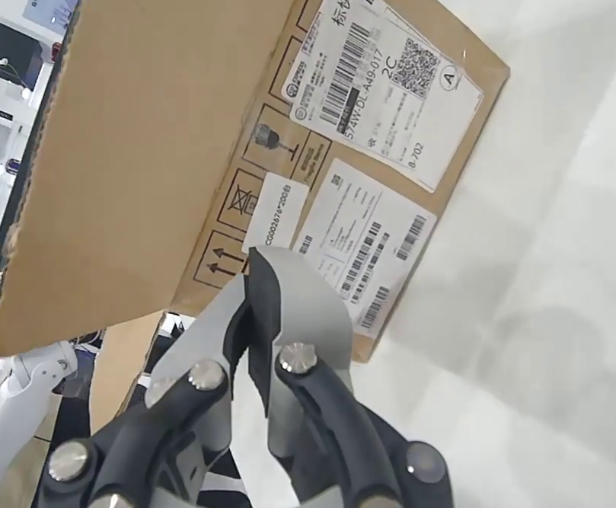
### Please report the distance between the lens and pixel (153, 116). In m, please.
0.145m

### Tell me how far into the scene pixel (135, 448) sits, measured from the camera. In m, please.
0.063m

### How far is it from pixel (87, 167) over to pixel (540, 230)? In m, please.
0.228m

